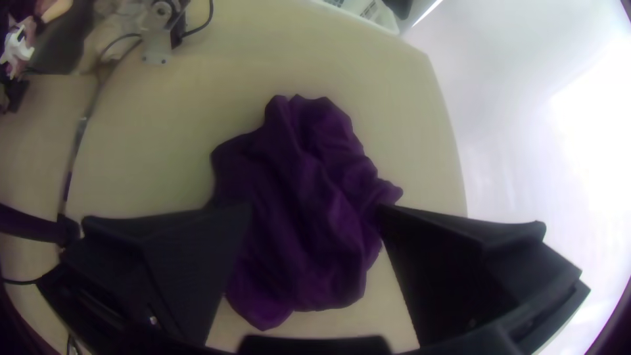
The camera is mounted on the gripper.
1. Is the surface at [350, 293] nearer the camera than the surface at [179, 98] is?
yes
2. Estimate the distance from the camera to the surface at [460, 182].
approximately 18 in
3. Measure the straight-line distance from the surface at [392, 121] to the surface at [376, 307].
approximately 14 in
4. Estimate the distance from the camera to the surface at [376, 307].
approximately 11 in
